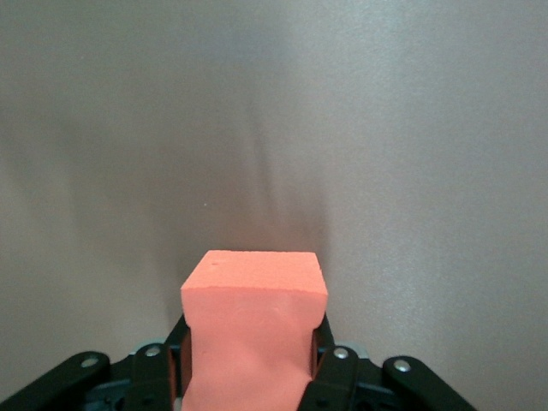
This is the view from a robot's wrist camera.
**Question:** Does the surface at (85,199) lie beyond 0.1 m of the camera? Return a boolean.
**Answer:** True

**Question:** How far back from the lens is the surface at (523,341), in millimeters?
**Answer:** Approximately 180 mm

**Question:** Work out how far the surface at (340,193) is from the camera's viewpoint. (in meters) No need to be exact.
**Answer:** Approximately 0.18 m

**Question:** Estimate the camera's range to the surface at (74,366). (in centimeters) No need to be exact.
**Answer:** Approximately 10 cm

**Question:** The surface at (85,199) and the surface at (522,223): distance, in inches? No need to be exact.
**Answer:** Approximately 10 in

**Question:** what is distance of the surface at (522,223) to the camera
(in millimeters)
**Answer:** Approximately 175 mm

